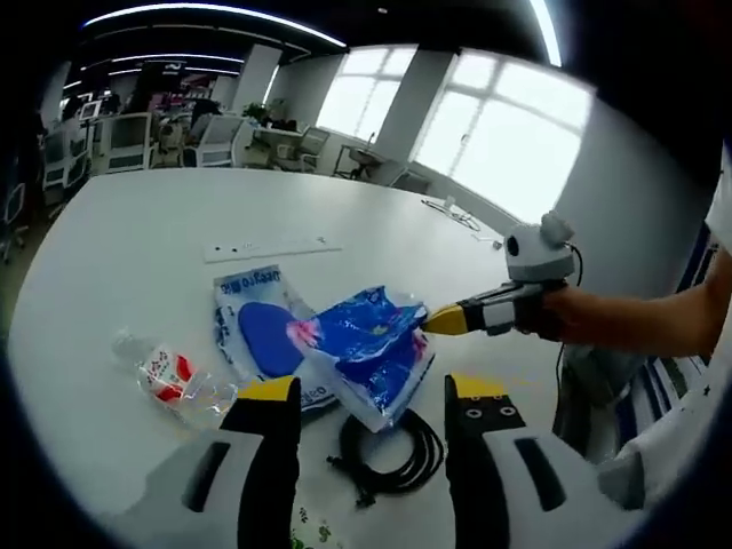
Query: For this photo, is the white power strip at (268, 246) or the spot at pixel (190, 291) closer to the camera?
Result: The spot at pixel (190, 291).
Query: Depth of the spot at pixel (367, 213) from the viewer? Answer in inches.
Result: 31.9 inches.
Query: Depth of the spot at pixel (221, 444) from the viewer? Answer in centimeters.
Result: 4.9 centimeters.
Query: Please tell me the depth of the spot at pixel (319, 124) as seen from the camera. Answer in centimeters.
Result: 380.4 centimeters.
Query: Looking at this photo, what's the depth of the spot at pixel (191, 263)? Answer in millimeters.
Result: 304 millimeters.
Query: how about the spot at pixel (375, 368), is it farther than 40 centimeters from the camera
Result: No.
